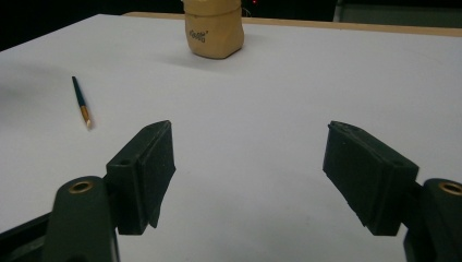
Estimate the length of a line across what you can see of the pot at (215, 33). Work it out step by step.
True size: about 7.8 cm
Opposite edges: (185, 29), (242, 29)
Size in pixels = 242 - 185 = 57 px
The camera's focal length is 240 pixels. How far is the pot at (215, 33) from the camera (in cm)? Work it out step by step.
Distance = focal length * true size / size in pixels = 240 * 7.8 / 57 = 32.8 cm
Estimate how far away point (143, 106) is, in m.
0.266
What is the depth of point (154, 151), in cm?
7.9
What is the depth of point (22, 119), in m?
0.275
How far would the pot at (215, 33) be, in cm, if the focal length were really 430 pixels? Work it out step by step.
Distance = focal length * true size / size in pixels = 430 * 7.8 / 57 = 58.8 cm
